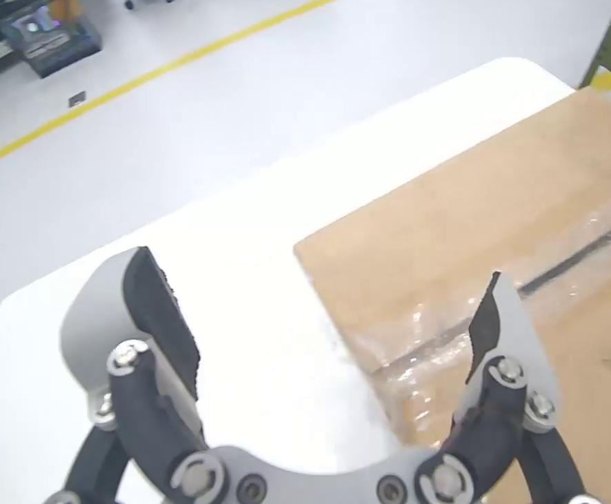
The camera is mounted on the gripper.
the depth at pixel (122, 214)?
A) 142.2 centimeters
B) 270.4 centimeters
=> A
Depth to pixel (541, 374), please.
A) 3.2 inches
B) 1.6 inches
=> A
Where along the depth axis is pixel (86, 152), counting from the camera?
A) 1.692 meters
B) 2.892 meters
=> A
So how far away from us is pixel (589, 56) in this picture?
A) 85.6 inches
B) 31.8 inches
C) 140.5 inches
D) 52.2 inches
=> D
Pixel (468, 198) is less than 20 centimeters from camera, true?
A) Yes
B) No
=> B
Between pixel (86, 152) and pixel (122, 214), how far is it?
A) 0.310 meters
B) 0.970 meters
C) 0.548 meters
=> C
